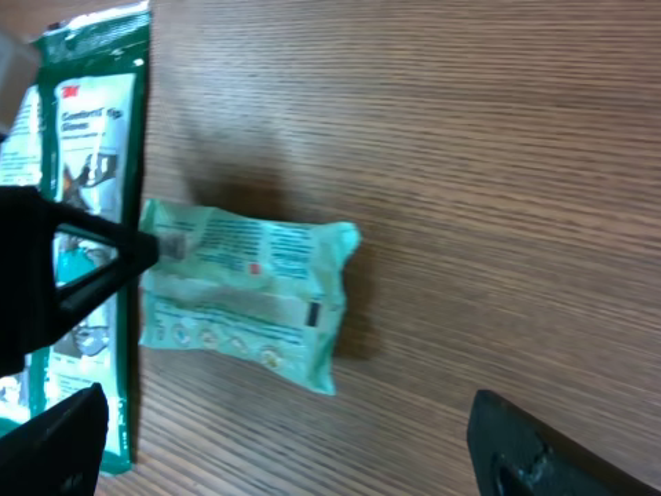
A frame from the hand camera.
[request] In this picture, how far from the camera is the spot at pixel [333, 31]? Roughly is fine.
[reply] Roughly 22 cm from the viewpoint.
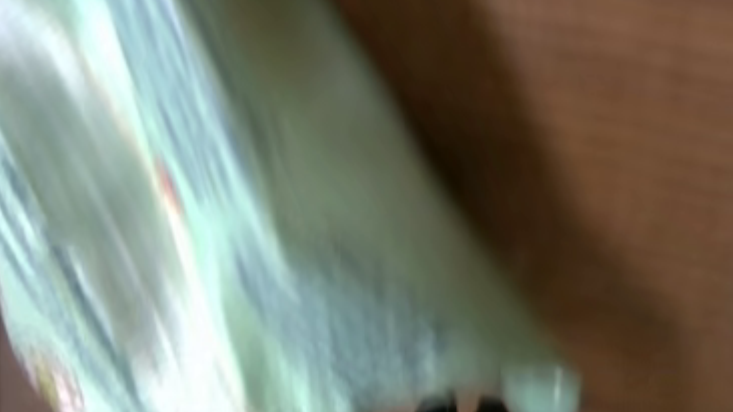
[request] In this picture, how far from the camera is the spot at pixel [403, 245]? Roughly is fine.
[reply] Roughly 8 cm from the viewpoint.
